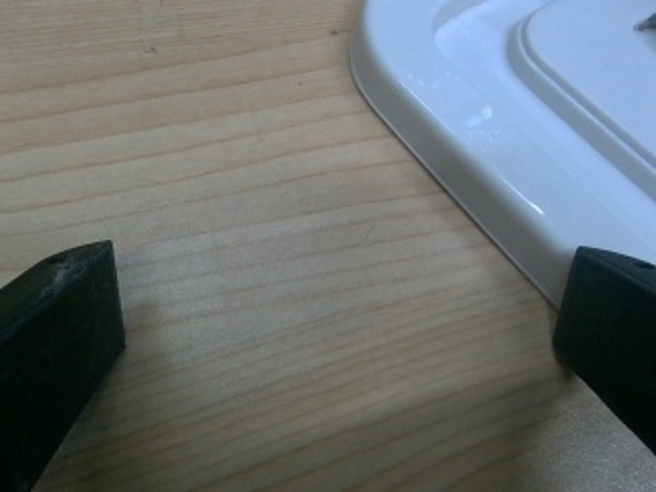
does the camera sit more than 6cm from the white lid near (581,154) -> Yep.
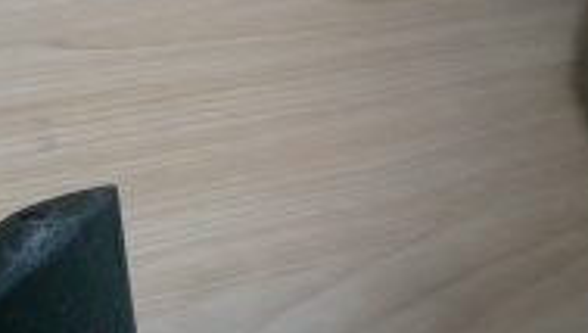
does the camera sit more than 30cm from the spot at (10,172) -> Nope.
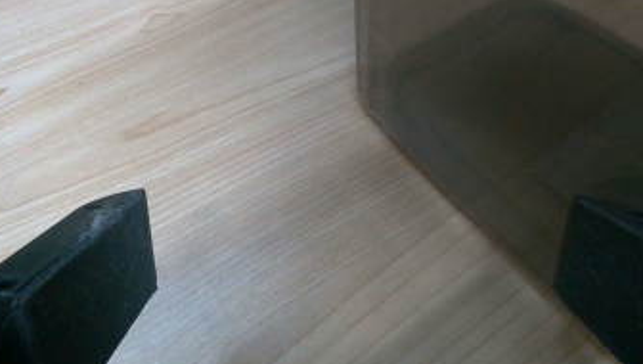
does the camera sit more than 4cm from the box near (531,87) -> Yep.
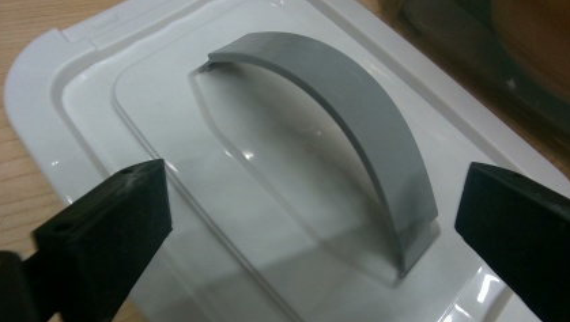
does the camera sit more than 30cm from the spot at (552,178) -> Nope.
